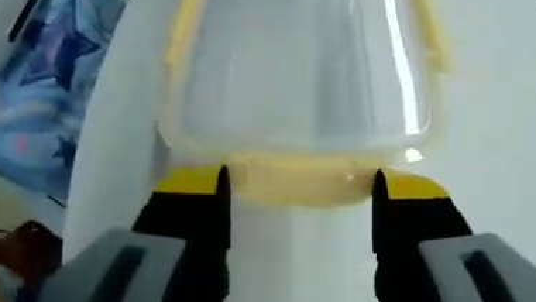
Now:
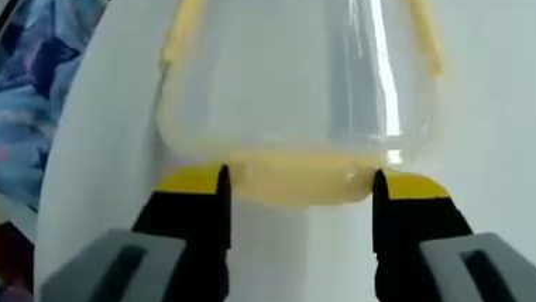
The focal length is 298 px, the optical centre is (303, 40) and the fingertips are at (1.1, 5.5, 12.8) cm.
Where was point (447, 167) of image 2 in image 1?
[447, 165]
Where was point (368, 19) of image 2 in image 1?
[368, 15]
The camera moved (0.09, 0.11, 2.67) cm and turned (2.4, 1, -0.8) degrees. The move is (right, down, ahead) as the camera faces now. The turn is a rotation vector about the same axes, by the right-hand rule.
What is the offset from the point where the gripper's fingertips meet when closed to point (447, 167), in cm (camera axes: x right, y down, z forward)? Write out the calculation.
Match in image 1: (447, 165)
Lens distortion: too large to triangulate
Depth: about 19.1 cm
Right of the camera: about 10.9 cm
Down from the camera: about 9.5 cm
From the fingertips = (right, down, depth) - fingertips = (10.9, 9.5, 19.1) - (1.1, 5.5, 12.8) = (9.8, 4.0, 6.3) cm
Between the fingers? no
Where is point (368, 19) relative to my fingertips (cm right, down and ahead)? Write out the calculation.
Match in image 1: (368, 15)
Lens distortion: small
Corrected for the turn = (368, 15) rotated by (-2.4, -1, 0.8) degrees = (363, 28)
Shift in y = 28 - 19 = 9 px, too small to triangulate
Depth: about 24.8 cm
Right of the camera: about 5.6 cm
Down from the camera: about -1.8 cm
From the fingertips = (right, down, depth) - fingertips = (5.6, -1.8, 24.8) - (1.1, 5.5, 12.8) = (4.5, -7.3, 12.0) cm
Between the fingers? no
